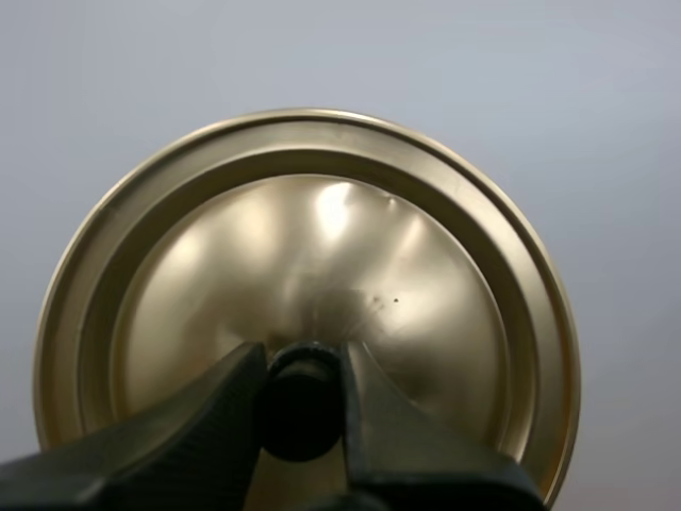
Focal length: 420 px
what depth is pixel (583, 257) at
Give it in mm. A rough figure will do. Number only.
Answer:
458
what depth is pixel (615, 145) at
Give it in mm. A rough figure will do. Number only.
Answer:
454
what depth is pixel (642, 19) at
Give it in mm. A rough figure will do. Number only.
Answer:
452
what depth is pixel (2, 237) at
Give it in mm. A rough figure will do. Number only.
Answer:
428
